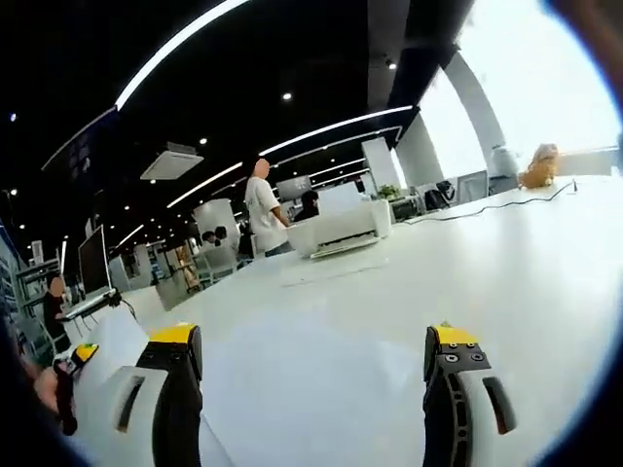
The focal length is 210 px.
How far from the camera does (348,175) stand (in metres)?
5.598

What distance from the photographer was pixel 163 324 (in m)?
0.438

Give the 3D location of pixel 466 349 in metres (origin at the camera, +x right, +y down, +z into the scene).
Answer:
(0.072, 0.053, 0.064)

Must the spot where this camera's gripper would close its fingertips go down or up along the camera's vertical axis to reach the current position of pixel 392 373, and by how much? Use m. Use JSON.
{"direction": "down", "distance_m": 0.075}

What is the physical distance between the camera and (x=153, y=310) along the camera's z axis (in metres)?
1.393

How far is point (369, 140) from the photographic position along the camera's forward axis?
17.289 feet

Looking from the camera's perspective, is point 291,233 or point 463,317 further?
point 291,233

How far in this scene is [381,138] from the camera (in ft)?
17.182

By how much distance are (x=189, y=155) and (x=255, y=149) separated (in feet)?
5.313

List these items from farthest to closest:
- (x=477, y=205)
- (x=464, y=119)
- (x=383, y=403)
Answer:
1. (x=464, y=119)
2. (x=477, y=205)
3. (x=383, y=403)

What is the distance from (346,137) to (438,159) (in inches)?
96.32

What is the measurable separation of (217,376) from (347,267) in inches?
16.86

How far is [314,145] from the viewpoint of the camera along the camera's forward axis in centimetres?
502.2

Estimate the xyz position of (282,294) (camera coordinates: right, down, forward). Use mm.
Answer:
(-72, 143, 489)

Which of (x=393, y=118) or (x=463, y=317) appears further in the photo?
(x=393, y=118)

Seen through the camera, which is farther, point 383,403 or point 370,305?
point 370,305

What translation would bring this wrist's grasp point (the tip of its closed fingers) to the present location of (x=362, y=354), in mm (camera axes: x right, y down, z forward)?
(45, 77, 70)

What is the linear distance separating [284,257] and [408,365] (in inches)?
36.11

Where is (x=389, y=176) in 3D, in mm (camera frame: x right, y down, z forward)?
(2187, -1680, 5312)

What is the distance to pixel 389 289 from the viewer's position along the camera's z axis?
1.105 feet

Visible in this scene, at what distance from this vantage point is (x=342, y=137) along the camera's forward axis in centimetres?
492.3

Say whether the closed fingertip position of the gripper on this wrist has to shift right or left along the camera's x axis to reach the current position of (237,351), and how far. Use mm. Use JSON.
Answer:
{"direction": "left", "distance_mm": 127}

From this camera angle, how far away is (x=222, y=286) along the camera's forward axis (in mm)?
756

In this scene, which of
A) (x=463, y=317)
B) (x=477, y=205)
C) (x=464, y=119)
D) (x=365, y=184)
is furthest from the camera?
(x=365, y=184)

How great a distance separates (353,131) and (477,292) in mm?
5381

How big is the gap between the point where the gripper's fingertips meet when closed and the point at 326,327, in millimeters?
173

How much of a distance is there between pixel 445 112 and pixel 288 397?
4.166m
